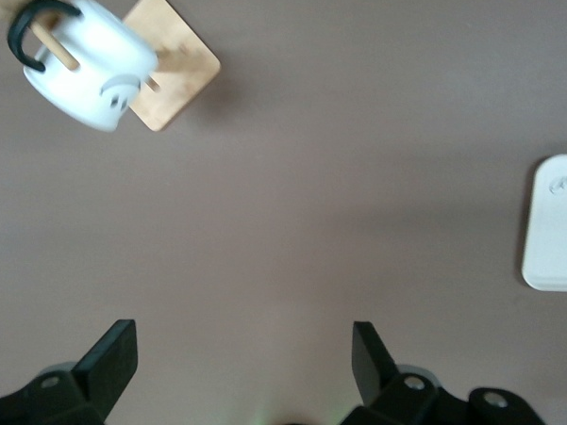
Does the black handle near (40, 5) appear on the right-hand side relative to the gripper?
no
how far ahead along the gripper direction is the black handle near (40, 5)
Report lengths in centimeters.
14.2 cm more.
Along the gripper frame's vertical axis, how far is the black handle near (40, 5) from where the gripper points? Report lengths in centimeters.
Shift 20.7 cm up.
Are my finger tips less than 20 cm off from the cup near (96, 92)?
no
